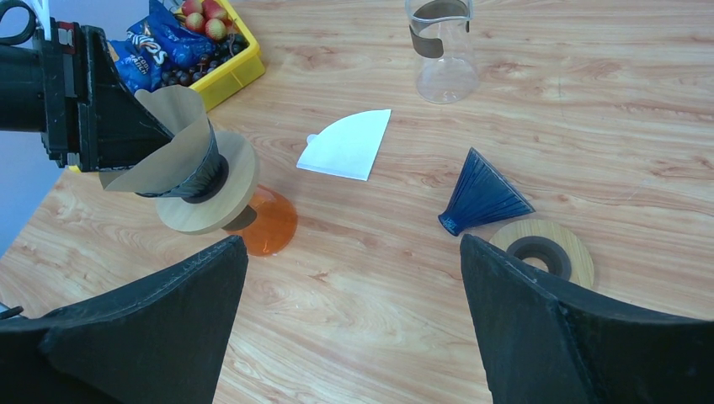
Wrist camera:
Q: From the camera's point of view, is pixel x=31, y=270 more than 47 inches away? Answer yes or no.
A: No
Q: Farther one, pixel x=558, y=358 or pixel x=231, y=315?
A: Pixel x=231, y=315
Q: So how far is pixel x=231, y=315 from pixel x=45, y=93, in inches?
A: 8.4 inches
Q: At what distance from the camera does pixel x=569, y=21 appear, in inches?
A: 19.7 inches
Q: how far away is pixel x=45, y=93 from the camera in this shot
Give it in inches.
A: 9.1 inches
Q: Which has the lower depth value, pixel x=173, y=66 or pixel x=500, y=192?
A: Pixel x=500, y=192
